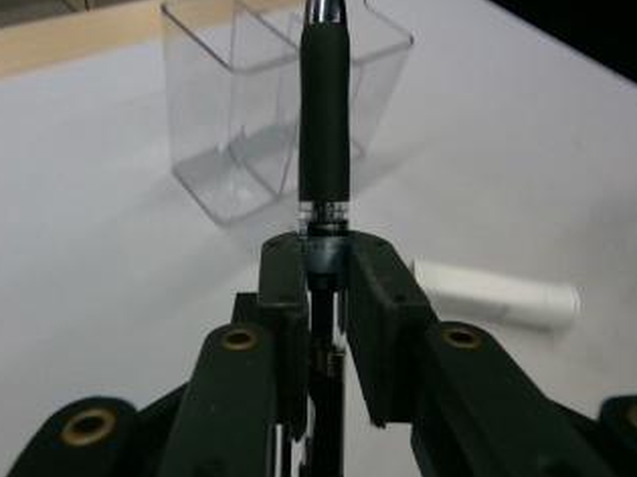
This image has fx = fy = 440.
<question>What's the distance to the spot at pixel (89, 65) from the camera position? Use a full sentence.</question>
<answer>The camera sees the spot at pixel (89, 65) at a depth of 0.313 m.</answer>
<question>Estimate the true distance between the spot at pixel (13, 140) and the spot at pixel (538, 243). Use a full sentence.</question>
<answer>The Euclidean distance from the spot at pixel (13, 140) to the spot at pixel (538, 243) measures 0.342 m.</answer>
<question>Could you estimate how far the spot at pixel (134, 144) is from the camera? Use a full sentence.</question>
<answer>From the viewpoint of this photo, the spot at pixel (134, 144) is 0.275 m away.</answer>
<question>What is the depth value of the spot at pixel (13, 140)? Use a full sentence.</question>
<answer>From the viewpoint of this photo, the spot at pixel (13, 140) is 0.254 m away.</answer>
